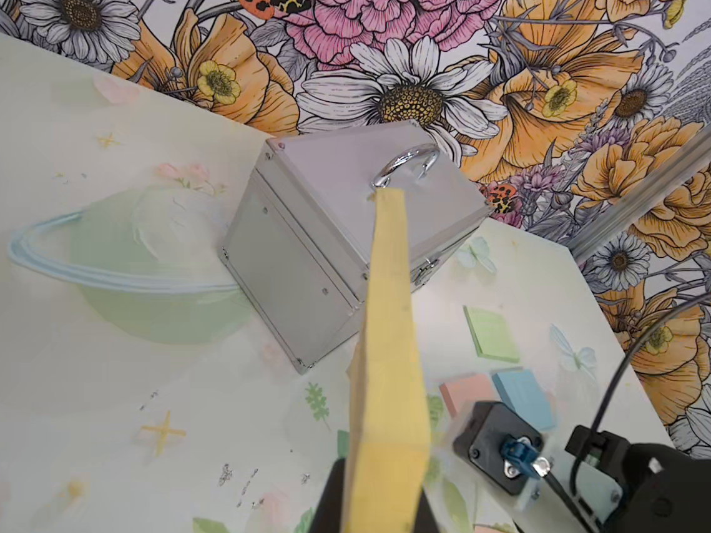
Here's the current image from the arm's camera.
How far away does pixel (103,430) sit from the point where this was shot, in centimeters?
33.7 cm.
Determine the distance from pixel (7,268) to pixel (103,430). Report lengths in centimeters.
15.7 cm.
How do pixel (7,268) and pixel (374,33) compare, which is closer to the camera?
Pixel (7,268).
